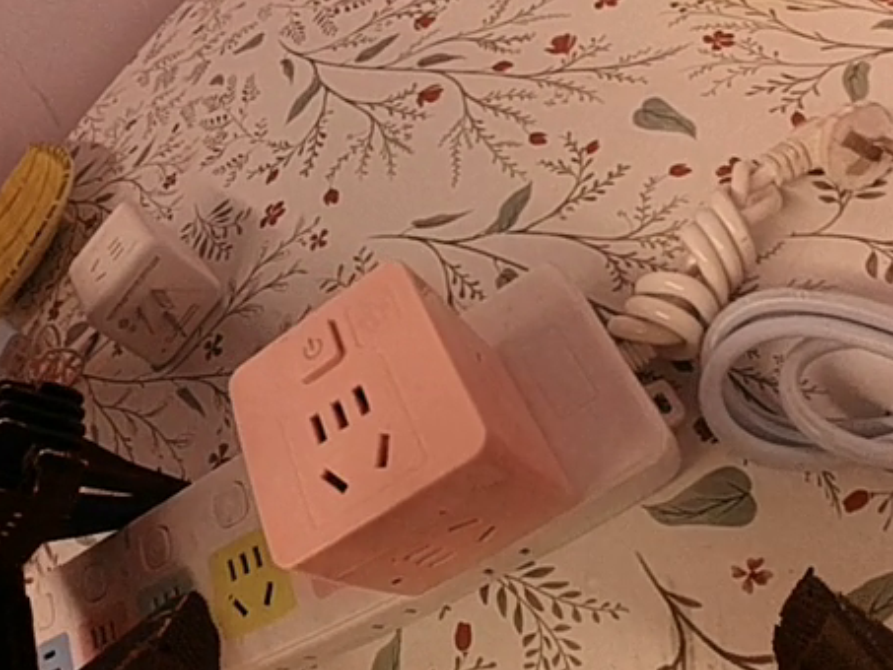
Working rightmost-first in the camera view, which should be grasped before the other, the cube at (389, 424) or the strip at (596, 355)?
Answer:
The strip.
Which side of the strip at (596, 355) is the inner side, facing the cube at (389, 424), in the image, right or left?
Answer:
Left.
